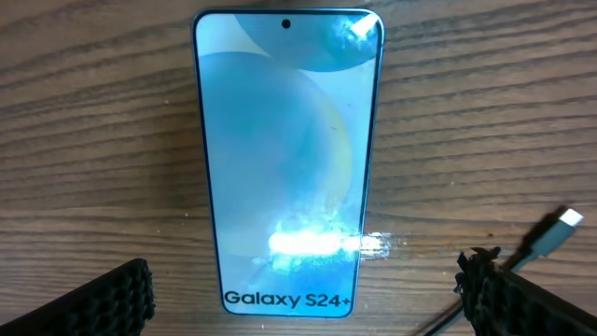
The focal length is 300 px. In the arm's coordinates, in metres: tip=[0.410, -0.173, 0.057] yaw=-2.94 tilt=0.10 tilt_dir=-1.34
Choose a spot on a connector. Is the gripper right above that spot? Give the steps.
Connector: at (567, 221)
Going straight down, the gripper lands at: (297, 200)
Error right in the image ~ 0.136 m
Error up in the image ~ -0.010 m
Image right, in the arm's axes = (cos(yaw), sin(yaw)) = (cos(-2.94), sin(-2.94)) = (-0.980, -0.200)
Image up, in the arm's axes = (-sin(yaw), cos(yaw)) = (0.200, -0.980)
Move = error right * image right + error up * image up = 0.136 * (-0.980, -0.200) + (-0.010) * (0.200, -0.980) = (-0.135, -0.017) m
New position = tip + move = (0.410, -0.173) + (-0.135, -0.017) = (0.275, -0.190) m
Length of the move = sqrt((-0.135)**2 + (-0.017)**2) = 0.136 m
Lined up (within 0.02 m)? 0.136 >= 0.02, so no
